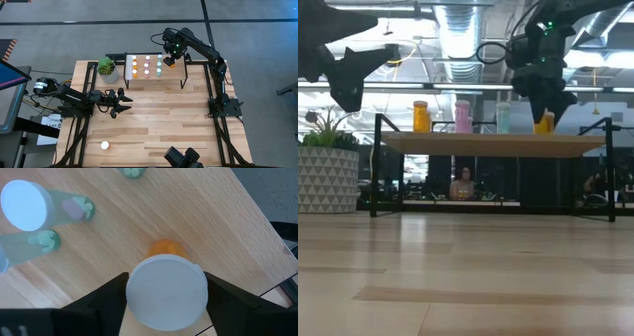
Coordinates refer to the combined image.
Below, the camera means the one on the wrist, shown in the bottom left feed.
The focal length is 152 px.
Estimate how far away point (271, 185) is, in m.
0.927
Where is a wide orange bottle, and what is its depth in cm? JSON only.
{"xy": [167, 292], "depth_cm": 8.3}
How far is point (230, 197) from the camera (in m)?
0.126
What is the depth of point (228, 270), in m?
0.145
